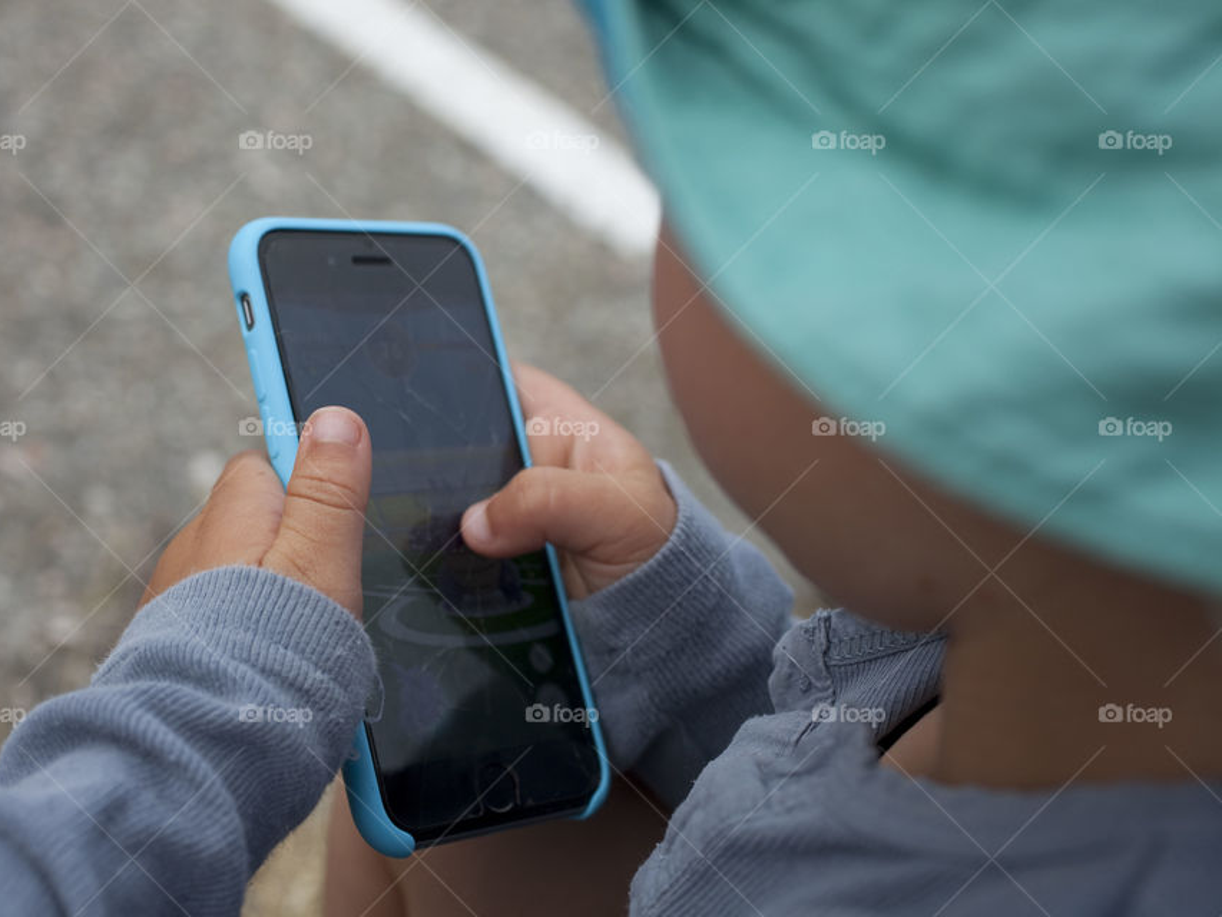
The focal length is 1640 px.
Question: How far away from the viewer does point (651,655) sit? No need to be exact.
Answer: About 14 inches.

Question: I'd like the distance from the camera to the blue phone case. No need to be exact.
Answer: 13 inches.

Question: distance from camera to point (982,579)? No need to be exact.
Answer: Close to 10 inches.

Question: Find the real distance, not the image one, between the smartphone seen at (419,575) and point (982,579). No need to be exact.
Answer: About 5 inches, straight-line.

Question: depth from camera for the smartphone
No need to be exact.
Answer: 14 inches or so.

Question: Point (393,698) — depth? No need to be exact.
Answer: Close to 13 inches.

